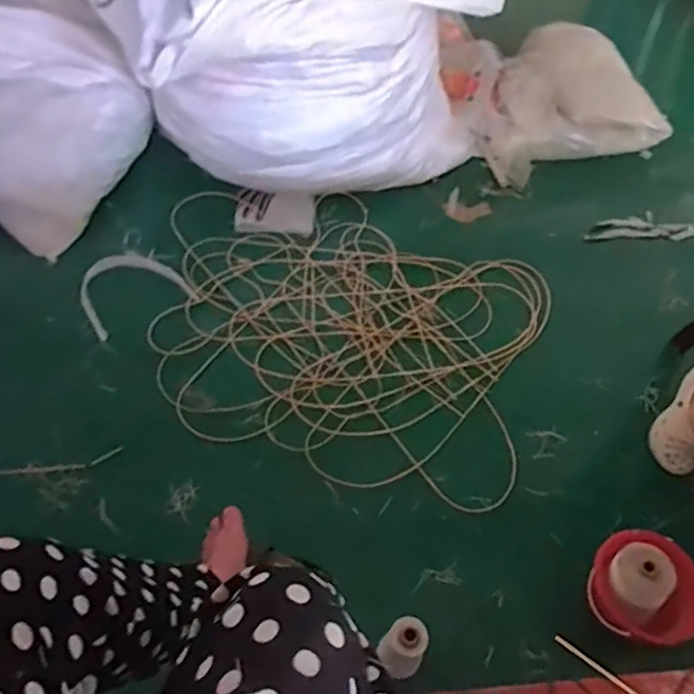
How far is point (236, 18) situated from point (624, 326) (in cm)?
121.6

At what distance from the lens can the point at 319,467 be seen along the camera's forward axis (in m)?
1.41

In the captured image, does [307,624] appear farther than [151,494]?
No

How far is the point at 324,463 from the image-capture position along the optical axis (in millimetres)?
1421

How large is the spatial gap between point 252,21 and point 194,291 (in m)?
0.66

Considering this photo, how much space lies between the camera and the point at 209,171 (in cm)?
190.2

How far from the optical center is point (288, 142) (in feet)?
5.45

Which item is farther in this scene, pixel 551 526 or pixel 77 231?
pixel 77 231

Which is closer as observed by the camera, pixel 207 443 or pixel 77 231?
pixel 207 443

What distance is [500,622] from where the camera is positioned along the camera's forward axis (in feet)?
4.09

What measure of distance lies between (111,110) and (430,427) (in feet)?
4.02

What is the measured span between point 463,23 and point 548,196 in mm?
884

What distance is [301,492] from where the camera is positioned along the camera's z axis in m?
1.38

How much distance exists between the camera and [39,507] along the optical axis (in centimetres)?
136.3

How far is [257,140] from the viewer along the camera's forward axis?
168.6cm

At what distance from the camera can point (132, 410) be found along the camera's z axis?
5.185ft

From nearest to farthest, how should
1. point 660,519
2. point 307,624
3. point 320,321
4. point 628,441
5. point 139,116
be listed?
point 307,624 → point 660,519 → point 628,441 → point 320,321 → point 139,116

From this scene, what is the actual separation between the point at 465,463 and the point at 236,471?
0.49 meters

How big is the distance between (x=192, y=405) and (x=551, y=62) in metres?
1.46

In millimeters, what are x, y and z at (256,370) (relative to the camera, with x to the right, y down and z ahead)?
(-214, 56, 1559)

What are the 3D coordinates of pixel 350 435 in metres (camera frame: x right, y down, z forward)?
(0.008, 0.195, 1.456)

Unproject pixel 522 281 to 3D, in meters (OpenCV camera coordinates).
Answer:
(0.459, -0.172, 1.718)

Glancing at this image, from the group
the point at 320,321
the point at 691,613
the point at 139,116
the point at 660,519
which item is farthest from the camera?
the point at 139,116
